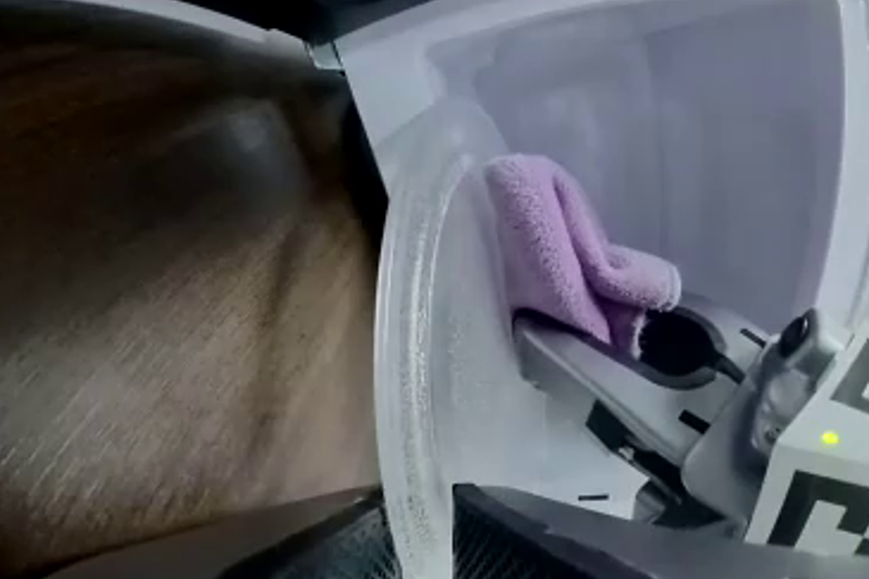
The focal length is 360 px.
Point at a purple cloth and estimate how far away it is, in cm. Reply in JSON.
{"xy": [563, 268], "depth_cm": 14.0}
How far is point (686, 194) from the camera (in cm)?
30.8
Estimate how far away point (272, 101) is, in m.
0.114
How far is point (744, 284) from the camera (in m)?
0.252
